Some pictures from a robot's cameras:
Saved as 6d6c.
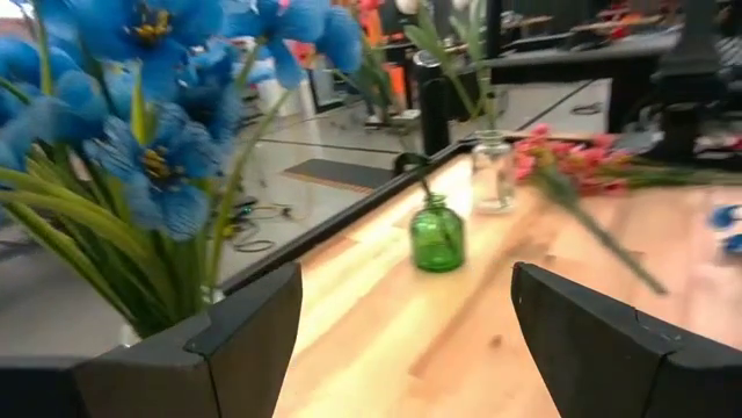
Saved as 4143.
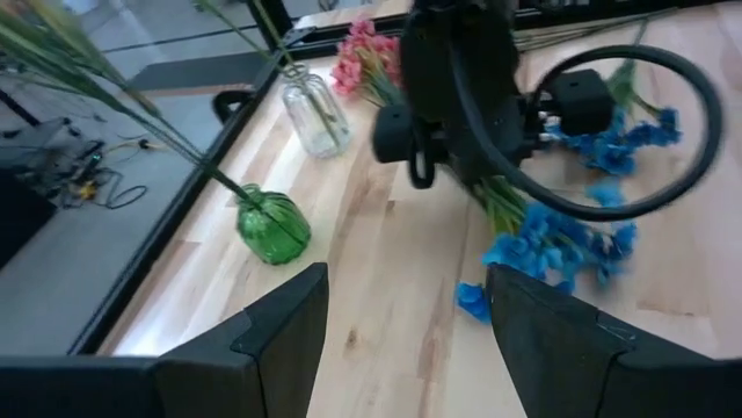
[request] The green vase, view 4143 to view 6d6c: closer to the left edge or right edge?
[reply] right edge
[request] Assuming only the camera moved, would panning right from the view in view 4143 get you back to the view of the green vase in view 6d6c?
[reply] no
